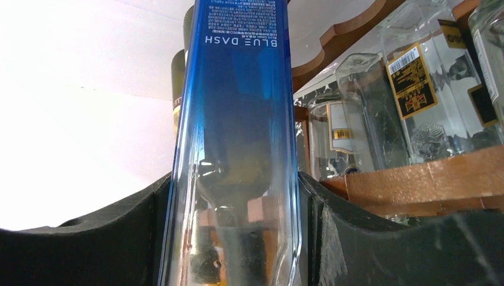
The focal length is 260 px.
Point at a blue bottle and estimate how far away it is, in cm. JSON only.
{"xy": [233, 235], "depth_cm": 11.3}
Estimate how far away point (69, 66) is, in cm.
60.0
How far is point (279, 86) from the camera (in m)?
0.14
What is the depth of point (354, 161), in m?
0.38
